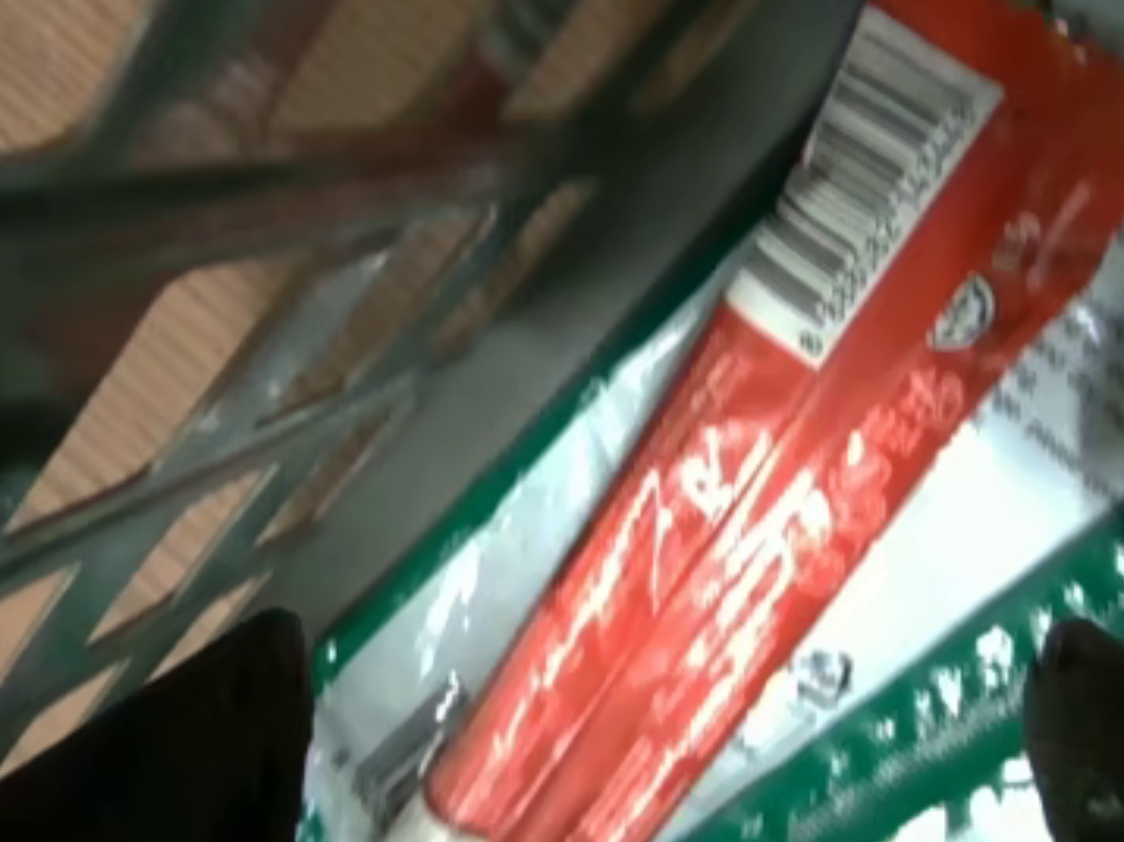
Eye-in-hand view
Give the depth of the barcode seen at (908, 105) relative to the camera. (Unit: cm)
9.7 cm
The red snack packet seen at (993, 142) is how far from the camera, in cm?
9.6 cm
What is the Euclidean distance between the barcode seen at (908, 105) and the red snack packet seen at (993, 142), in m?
0.009 m
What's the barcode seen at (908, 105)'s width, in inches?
0.5 in
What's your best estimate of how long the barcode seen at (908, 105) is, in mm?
32 mm
